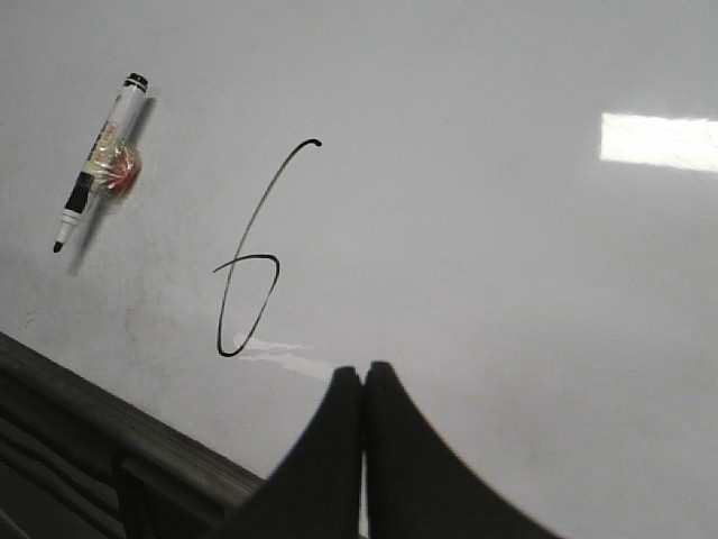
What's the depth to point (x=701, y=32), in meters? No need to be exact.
0.25m
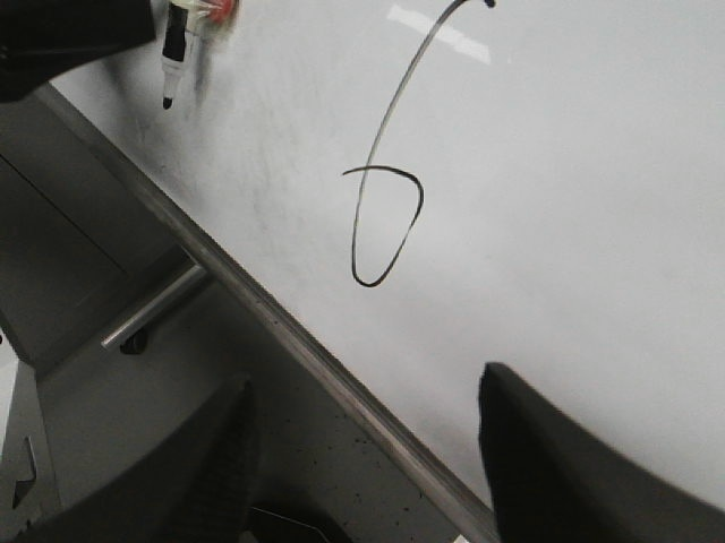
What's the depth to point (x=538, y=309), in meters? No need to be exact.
0.21m
